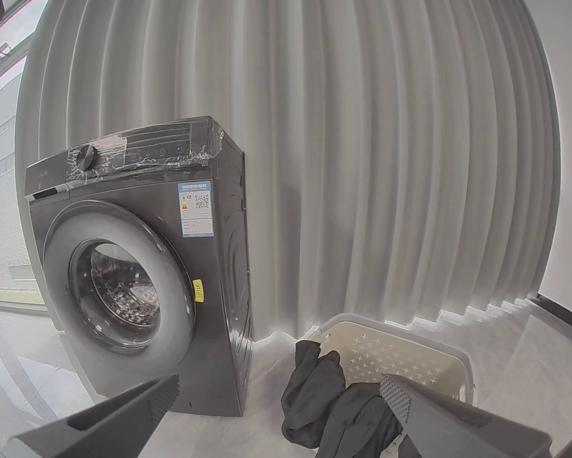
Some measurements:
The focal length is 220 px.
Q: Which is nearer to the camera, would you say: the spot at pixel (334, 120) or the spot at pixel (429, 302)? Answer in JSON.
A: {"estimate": "spot at pixel (334, 120)"}
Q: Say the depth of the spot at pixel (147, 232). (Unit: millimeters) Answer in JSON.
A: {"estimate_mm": 381}
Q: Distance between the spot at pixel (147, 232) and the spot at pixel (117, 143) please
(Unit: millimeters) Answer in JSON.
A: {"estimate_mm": 214}
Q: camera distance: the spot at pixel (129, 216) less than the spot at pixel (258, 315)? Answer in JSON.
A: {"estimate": true}
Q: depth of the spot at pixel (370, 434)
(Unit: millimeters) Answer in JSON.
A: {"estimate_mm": 263}
